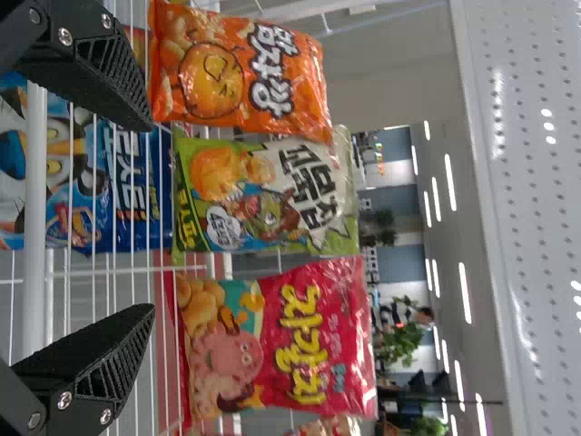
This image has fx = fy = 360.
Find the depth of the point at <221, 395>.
It's roughly 368mm from the lens.
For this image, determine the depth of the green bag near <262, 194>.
Around 404mm.
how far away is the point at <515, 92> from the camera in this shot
409mm from the camera.
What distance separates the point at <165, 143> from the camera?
Somewhere near 446mm.
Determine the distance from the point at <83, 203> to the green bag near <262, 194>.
They're about 204mm apart.
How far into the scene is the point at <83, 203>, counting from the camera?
It's 403mm away.
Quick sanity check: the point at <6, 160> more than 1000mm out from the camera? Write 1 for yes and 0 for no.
0
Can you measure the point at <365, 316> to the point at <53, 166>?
Approximately 389mm.
